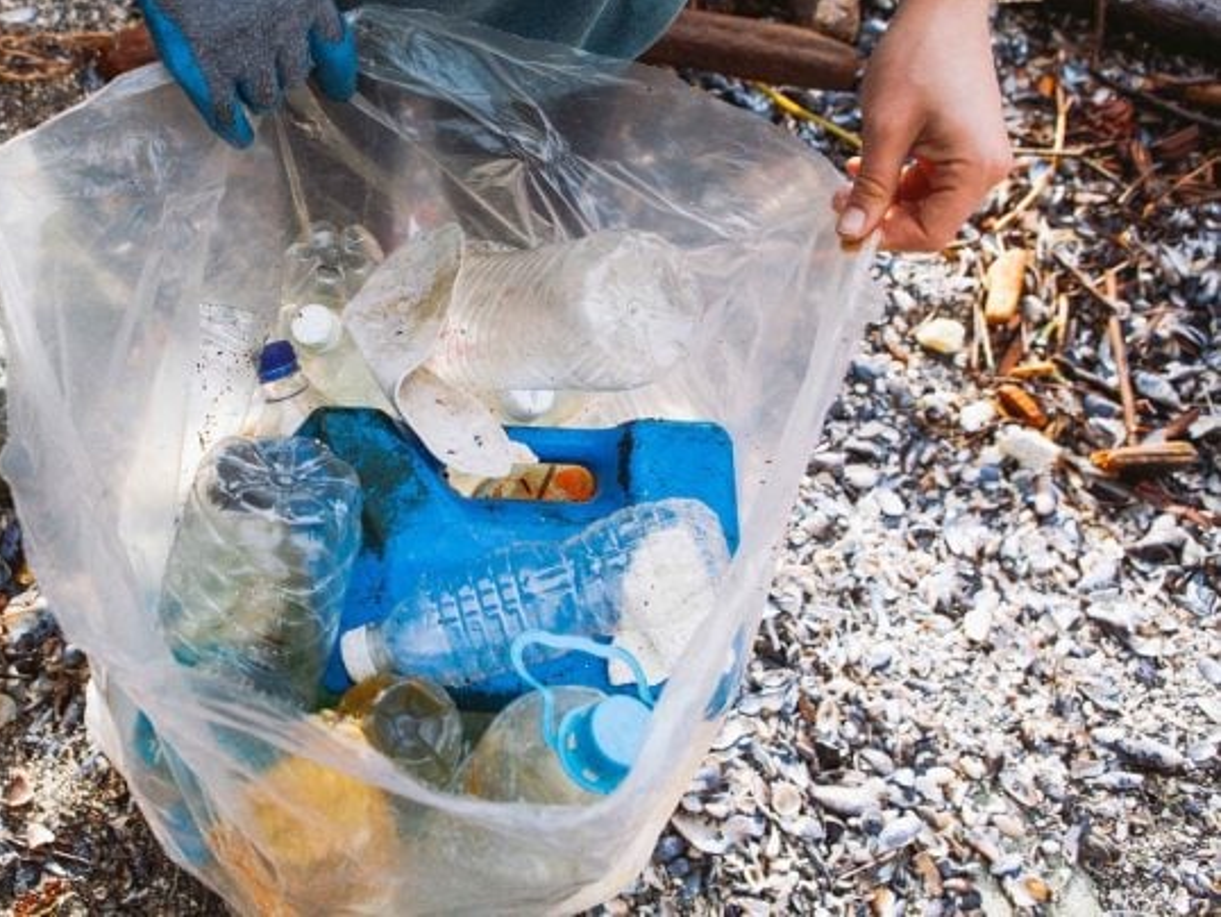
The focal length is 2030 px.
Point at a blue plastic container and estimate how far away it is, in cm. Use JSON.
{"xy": [482, 527], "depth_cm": 117.1}
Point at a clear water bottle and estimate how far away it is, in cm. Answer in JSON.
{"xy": [550, 595], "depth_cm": 115.5}
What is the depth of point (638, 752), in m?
1.004
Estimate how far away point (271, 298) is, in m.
1.264
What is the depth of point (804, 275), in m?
1.173
